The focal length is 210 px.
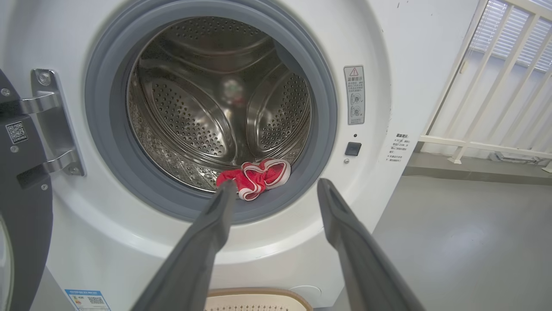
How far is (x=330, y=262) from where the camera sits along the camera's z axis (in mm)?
447

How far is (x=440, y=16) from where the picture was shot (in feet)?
0.79

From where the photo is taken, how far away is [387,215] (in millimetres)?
1003

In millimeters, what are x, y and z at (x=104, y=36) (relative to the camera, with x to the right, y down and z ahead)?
(-192, -146, 220)

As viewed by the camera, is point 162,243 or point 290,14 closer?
point 290,14

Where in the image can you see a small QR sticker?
[17,132]

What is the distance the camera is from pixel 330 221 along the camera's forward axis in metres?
0.08

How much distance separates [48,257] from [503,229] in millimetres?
1714

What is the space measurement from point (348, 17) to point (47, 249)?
479 mm

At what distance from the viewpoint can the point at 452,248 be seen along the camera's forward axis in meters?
0.87

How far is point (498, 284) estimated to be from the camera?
71.9 cm

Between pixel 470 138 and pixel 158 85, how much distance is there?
2.00m

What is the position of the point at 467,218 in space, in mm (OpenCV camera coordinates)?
(1008, 269, 1077)

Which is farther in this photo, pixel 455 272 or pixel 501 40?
pixel 501 40

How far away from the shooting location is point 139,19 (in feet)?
0.71

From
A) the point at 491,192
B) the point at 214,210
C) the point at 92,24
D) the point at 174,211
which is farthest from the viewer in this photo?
the point at 491,192

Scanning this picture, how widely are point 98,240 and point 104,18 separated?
0.32 meters

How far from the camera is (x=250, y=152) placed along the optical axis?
71.3 centimetres
